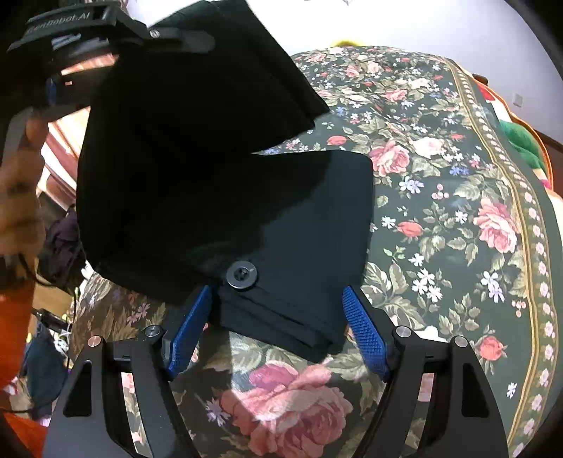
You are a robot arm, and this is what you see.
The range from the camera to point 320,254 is 13.7 centimeters.
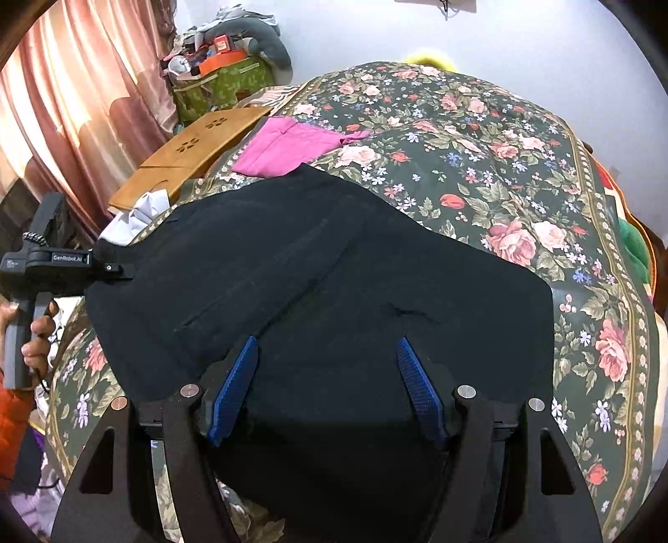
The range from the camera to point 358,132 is 44.8 centimeters.
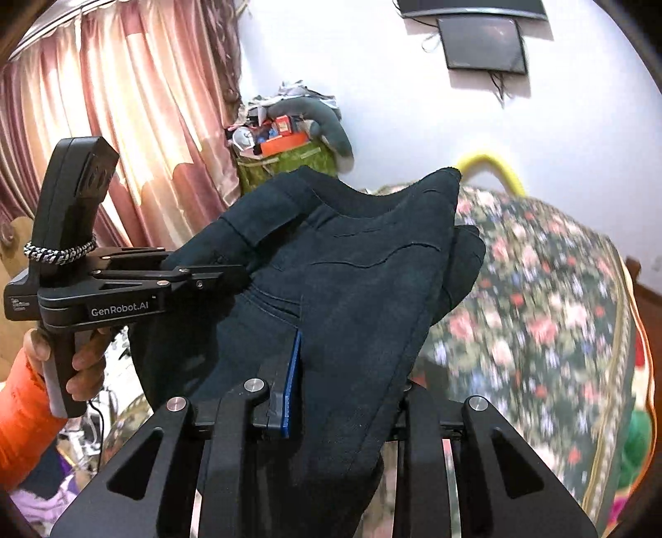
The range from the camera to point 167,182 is 130.7 centimeters.
